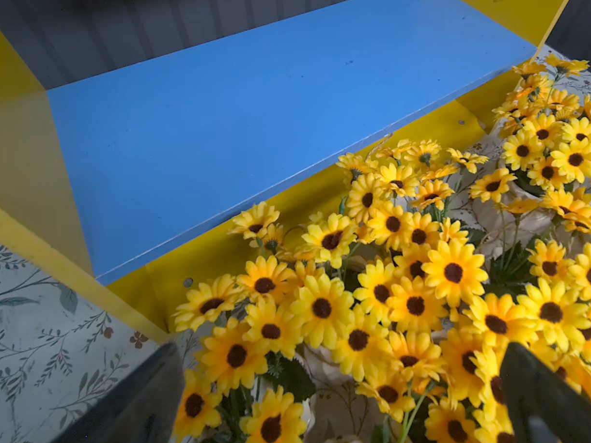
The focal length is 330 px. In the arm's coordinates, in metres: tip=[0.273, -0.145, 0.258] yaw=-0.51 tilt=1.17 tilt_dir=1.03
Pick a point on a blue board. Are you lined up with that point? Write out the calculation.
Blue board: pixel (193, 132)
Spot straight below the gripper: (323, 428)
Offset right in the picture ≈ -0.121 m
Offset up in the picture ≈ 0.183 m
Picture right, in the arm's axes = (cos(yaw), sin(yaw)) = (cos(-0.51), sin(-0.51)) = (0.873, -0.488)
Picture up, in the arm's axes = (-sin(yaw), cos(yaw)) = (0.488, 0.873)
Move = offset right × picture right + offset up × picture up = -0.121 × (0.873, -0.488) + 0.183 × (0.488, 0.873) = (-0.016, 0.219) m
New position = tip + move = (0.273, -0.145) + (-0.016, 0.219) = (0.257, 0.074) m
Length of the move = √((-0.016)² + 0.219²) = 0.220 m
Lined up (within 0.02 m)? 0.220 ≥ 0.02, so no
